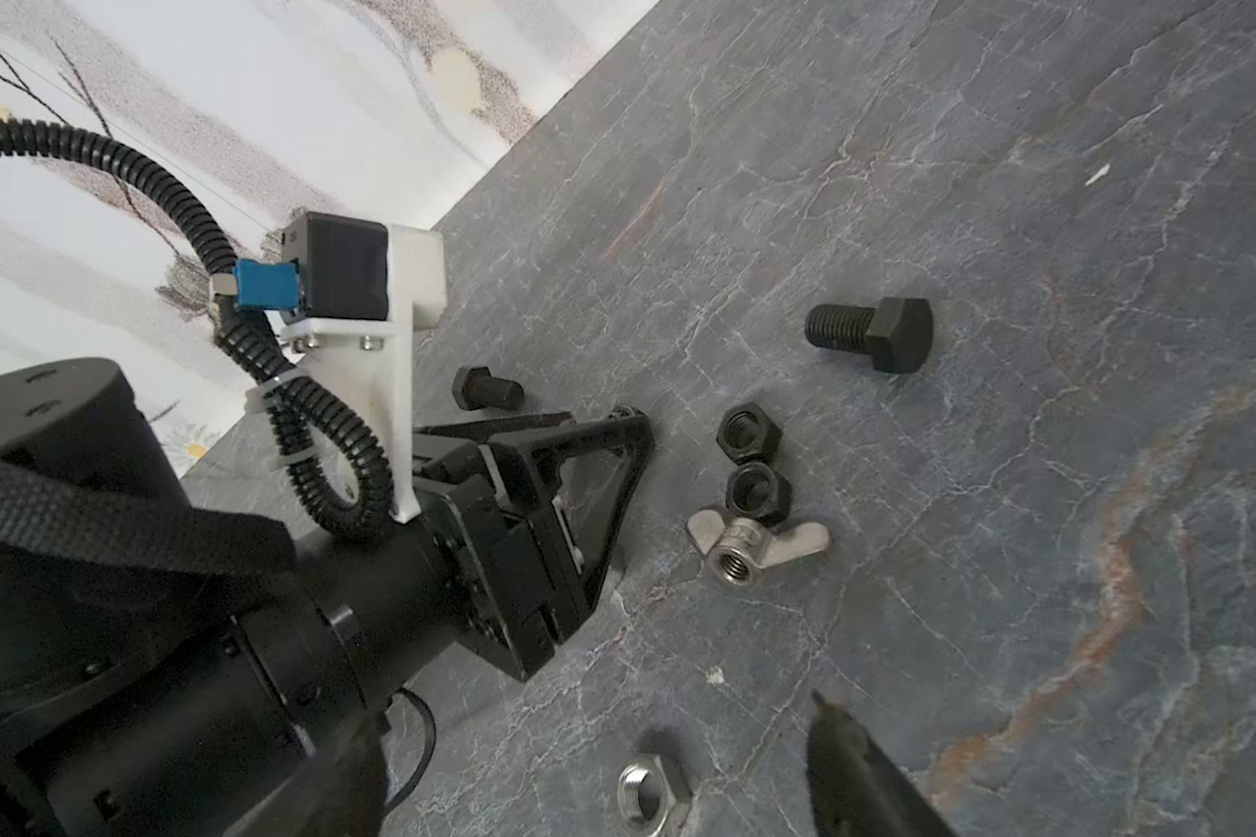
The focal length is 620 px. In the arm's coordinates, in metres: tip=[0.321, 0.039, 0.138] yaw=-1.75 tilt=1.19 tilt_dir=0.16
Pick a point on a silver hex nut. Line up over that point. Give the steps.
Silver hex nut: at (654, 785)
Where the gripper would land: (879, 788)
Offset right in the picture ≈ -0.074 m
Offset up in the picture ≈ 0.005 m
Picture right, in the arm's axes = (cos(yaw), sin(yaw)) = (cos(-1.75), sin(-1.75)) = (-0.178, -0.984)
Picture up, in the arm's axes = (-sin(yaw), cos(yaw)) = (0.984, -0.178)
Move = offset right × picture right + offset up × picture up = -0.074 × (-0.178, -0.984) + 0.005 × (0.984, -0.178) = (0.018, 0.072) m
Goal = tip + move = (0.321, 0.039) + (0.018, 0.072) = (0.339, 0.111) m
Length of the move = √(0.018² + 0.072²) = 0.074 m
Lined up before the move (within 0.02 m)? 0.074 ≥ 0.02, so no
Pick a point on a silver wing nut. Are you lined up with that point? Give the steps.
Silver wing nut: at (754, 542)
Where the gripper would land: (879, 788)
Offset right in the picture ≈ -0.017 m
Offset up in the picture ≈ 0.068 m
Picture right, in the arm's axes = (cos(yaw), sin(yaw)) = (cos(-1.75), sin(-1.75)) = (-0.178, -0.984)
Picture up, in the arm's axes = (-sin(yaw), cos(yaw)) = (0.984, -0.178)
Move = offset right × picture right + offset up × picture up = -0.017 × (-0.178, -0.984) + 0.068 × (0.984, -0.178) = (0.070, 0.005) m
Goal = tip + move = (0.321, 0.039) + (0.070, 0.005) = (0.391, 0.044) m
Length of the move = √(0.070² + 0.005²) = 0.070 m
Lined up (within 0.02 m)? 0.070 ≥ 0.02, so no
